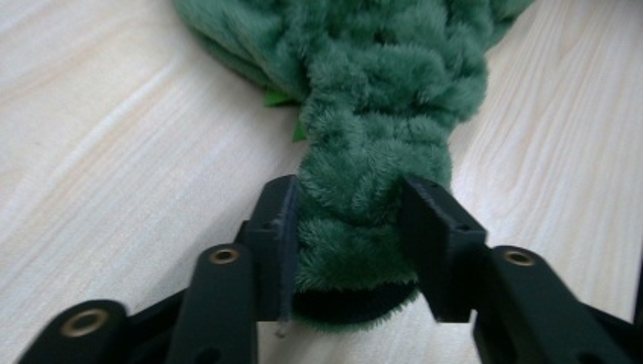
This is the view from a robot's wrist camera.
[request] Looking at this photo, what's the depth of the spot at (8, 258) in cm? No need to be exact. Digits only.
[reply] 11
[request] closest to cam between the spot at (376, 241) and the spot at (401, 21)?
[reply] spot at (376, 241)
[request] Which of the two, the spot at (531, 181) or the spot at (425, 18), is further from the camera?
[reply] spot at (531, 181)
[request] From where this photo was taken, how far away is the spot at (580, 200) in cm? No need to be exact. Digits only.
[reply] 16
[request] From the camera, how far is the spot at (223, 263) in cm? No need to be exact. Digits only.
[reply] 7
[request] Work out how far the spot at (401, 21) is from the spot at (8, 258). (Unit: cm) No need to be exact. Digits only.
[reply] 16
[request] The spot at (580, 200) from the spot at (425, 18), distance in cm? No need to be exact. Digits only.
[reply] 12
